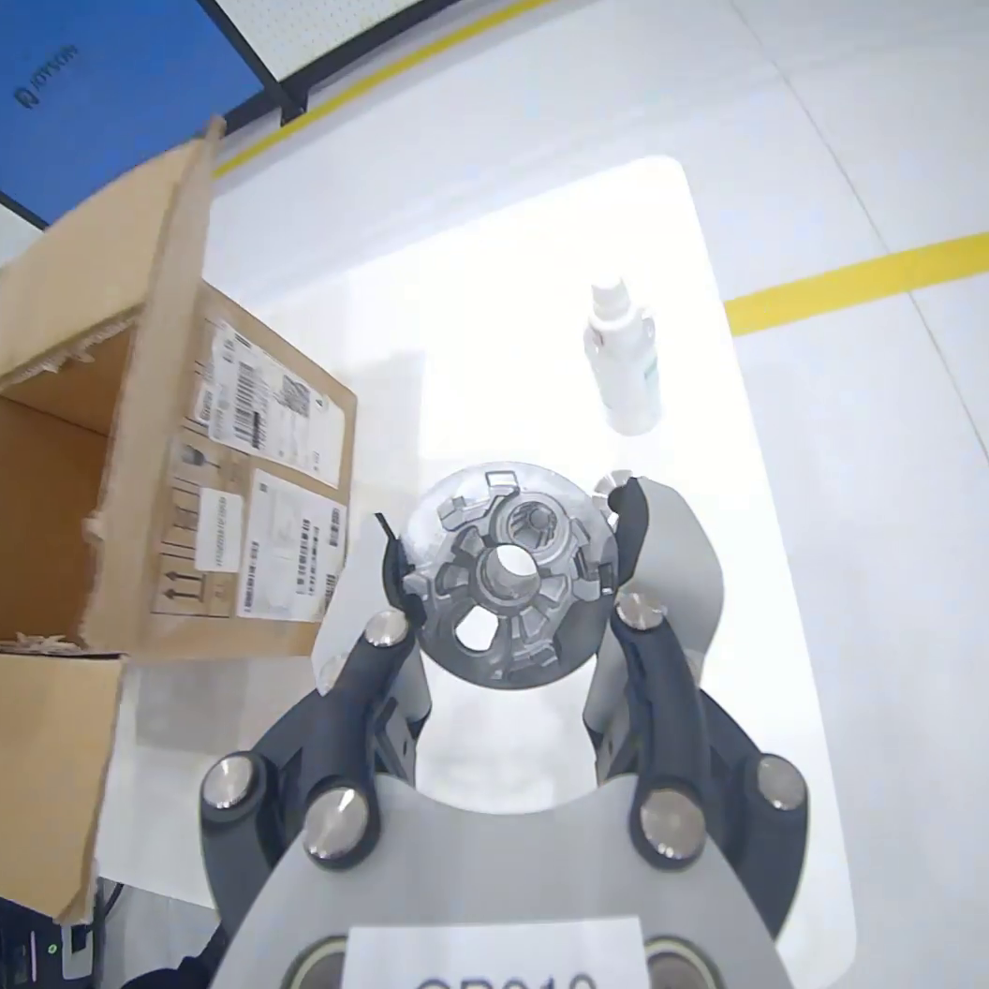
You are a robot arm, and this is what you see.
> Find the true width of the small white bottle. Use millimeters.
39 mm
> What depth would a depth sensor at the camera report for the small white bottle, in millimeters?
247 mm
